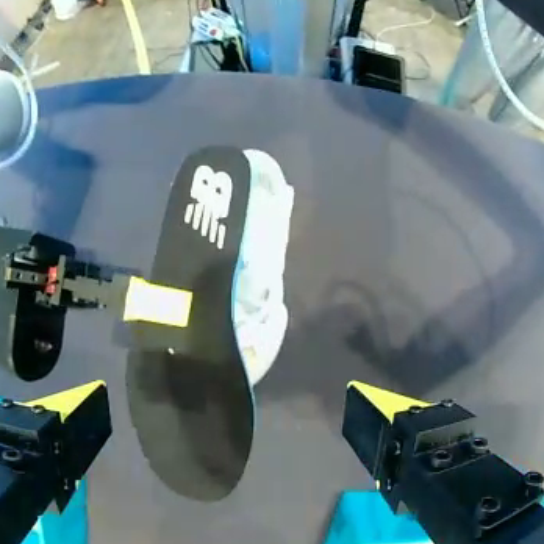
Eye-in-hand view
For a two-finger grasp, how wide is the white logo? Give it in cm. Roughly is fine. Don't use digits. Three centimetres.
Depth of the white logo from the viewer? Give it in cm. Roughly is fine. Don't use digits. Twenty-three centimetres.
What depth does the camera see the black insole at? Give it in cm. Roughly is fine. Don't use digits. Twenty centimetres.
